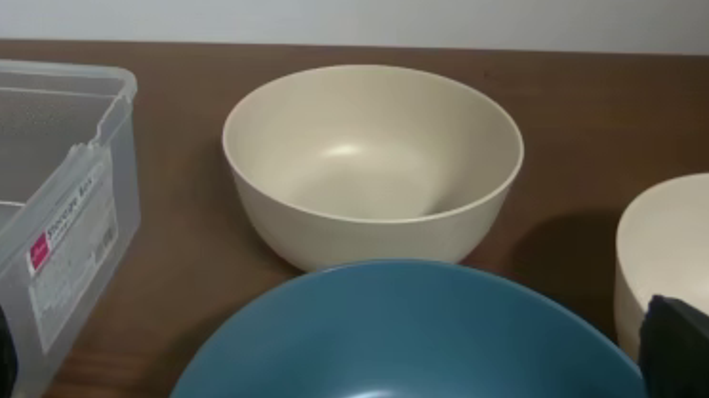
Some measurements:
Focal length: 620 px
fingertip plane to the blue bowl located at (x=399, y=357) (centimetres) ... 12.4
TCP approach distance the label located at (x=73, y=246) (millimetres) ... 160
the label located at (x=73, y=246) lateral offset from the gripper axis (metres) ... 0.110 left
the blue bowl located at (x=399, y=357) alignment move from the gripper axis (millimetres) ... 37 right / 134 down
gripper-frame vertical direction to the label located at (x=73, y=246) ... down
